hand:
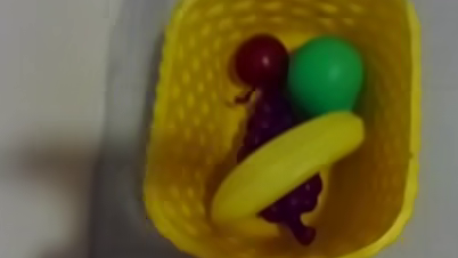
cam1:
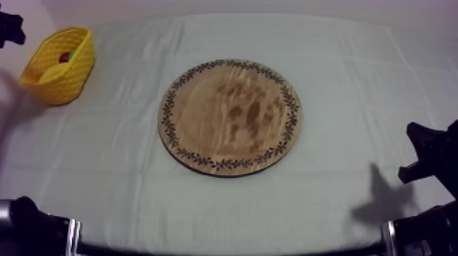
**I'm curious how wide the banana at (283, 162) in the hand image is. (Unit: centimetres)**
~3.8 cm

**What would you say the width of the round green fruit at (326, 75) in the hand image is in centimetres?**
~6.1 cm

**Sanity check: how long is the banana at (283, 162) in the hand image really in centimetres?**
~13.2 cm

